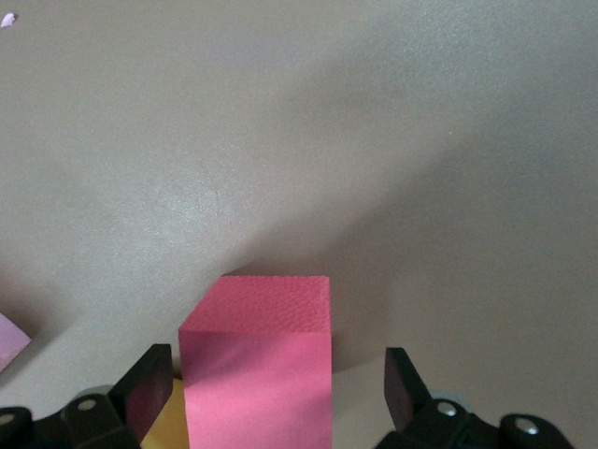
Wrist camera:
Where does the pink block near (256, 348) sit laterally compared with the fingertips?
I'd say 0.007 m to the left.
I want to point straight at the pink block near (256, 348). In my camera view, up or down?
Up, toward the pink block near (256, 348).
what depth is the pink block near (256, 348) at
Around 0.137 m.
